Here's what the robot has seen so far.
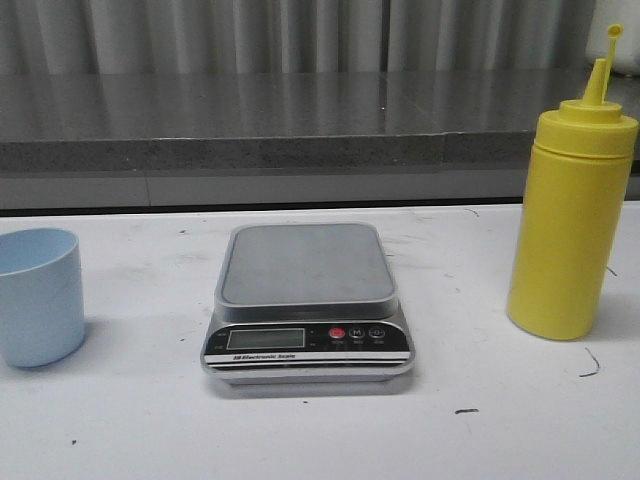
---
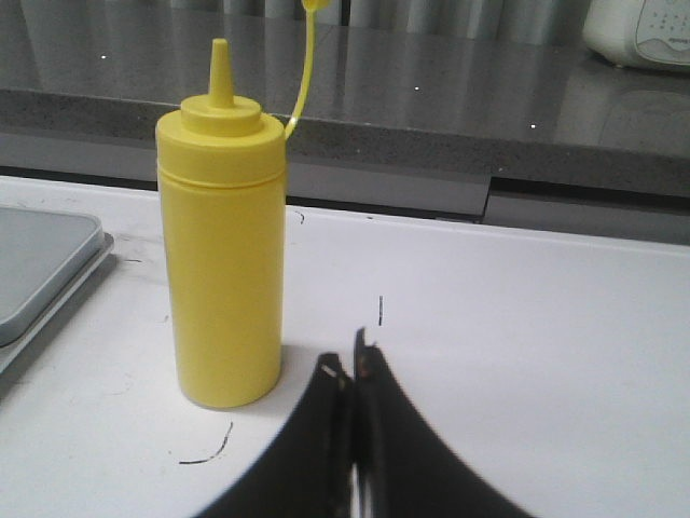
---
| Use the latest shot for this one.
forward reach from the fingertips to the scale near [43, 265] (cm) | 23 |
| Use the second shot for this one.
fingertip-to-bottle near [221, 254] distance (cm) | 15 |
